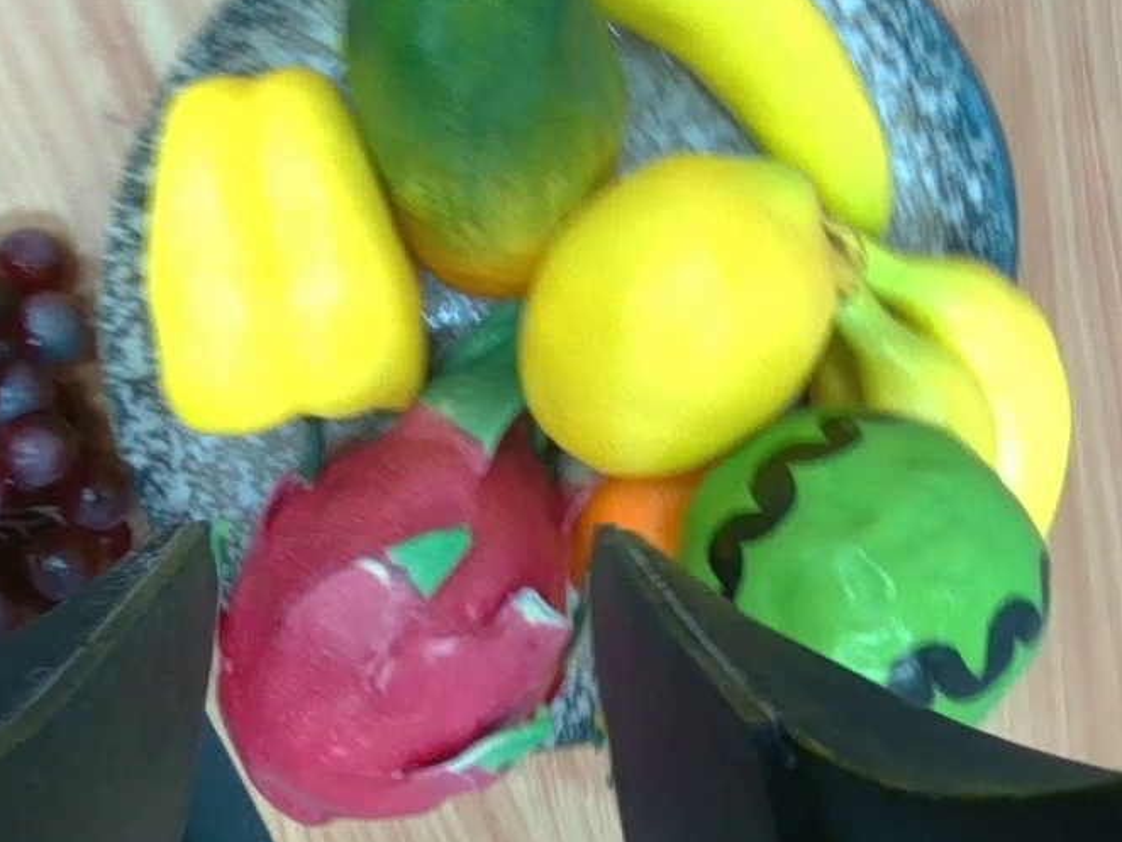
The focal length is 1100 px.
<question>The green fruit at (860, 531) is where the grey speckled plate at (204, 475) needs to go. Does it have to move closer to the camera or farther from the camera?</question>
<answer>closer</answer>
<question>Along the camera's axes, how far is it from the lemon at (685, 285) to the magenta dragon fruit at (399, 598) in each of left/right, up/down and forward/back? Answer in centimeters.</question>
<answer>left by 6.0, down by 7.0, forward by 3.1</answer>
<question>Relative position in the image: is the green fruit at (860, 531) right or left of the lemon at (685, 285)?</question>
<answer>right</answer>
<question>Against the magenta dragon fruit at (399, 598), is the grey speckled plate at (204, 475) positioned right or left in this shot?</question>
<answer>left</answer>
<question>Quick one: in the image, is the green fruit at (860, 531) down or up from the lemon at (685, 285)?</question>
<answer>down</answer>
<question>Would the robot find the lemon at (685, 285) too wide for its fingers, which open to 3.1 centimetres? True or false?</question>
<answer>True</answer>
